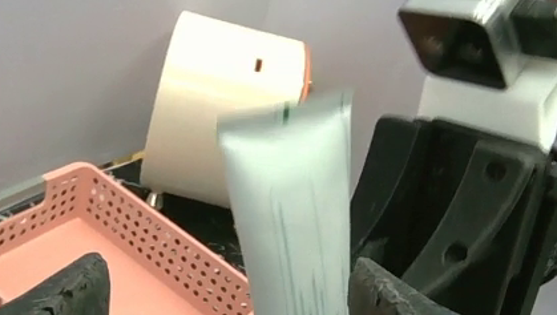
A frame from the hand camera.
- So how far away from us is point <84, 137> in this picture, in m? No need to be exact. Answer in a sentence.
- Relative to the camera, point <84, 137> sits at a depth of 0.78 meters.
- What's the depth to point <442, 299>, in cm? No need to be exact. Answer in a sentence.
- The depth of point <442, 299> is 22 centimeters.
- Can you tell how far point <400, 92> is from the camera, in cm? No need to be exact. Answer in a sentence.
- From the viewpoint of this photo, point <400, 92> is 86 centimeters away.
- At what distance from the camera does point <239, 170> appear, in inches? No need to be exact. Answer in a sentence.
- From the lens, point <239, 170> is about 7 inches away.
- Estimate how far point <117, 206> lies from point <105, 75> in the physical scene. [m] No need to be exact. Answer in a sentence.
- The real-world distance between point <105, 75> and point <117, 206> is approximately 0.19 meters.
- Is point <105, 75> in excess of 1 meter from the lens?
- No.
